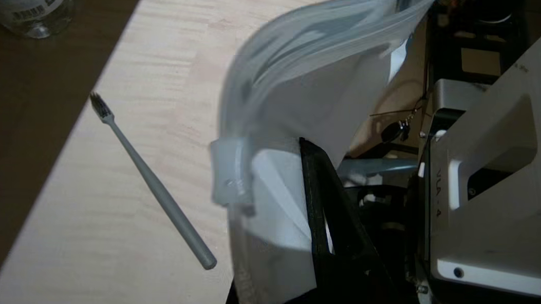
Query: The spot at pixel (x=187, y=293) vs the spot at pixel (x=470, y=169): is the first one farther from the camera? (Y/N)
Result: N
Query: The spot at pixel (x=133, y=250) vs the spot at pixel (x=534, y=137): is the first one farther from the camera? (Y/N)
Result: N
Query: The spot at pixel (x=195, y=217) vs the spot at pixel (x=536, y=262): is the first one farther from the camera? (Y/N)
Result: N
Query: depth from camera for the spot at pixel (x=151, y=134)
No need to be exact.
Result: 285 mm
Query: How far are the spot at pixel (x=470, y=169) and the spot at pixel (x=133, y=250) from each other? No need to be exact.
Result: 374 mm
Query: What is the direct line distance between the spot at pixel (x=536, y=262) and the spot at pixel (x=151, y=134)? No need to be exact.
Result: 388 mm
